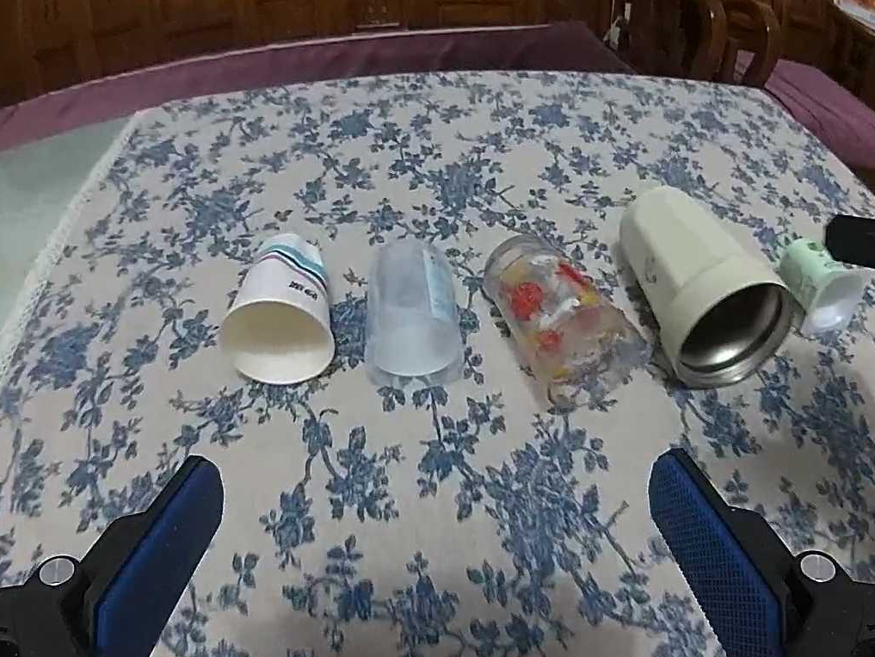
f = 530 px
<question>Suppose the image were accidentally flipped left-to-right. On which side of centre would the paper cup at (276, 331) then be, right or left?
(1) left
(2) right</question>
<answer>(2)</answer>
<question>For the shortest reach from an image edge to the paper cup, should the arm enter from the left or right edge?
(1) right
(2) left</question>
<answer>(2)</answer>
